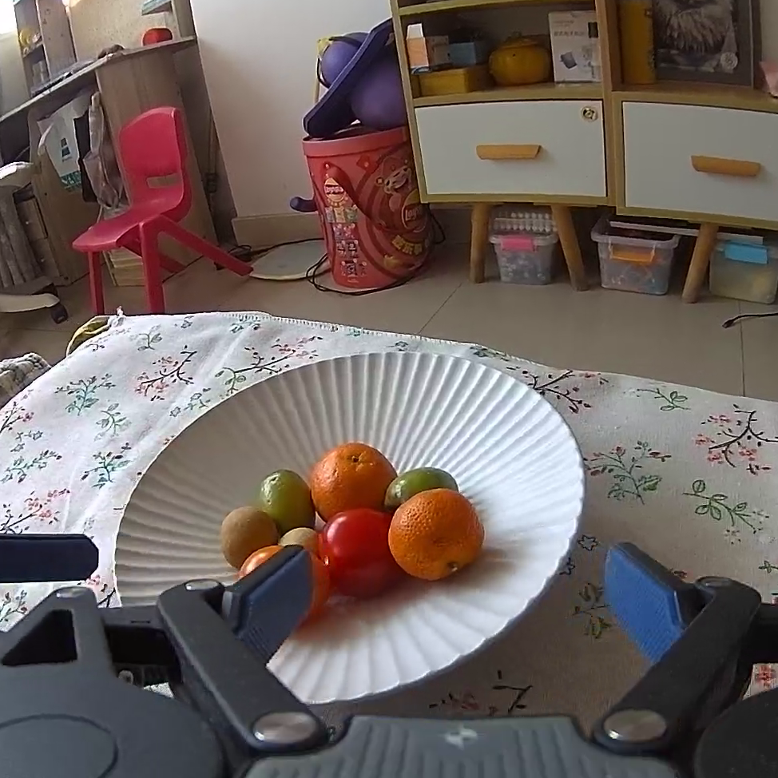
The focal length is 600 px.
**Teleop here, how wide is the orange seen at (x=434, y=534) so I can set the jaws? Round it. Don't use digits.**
Four centimetres.

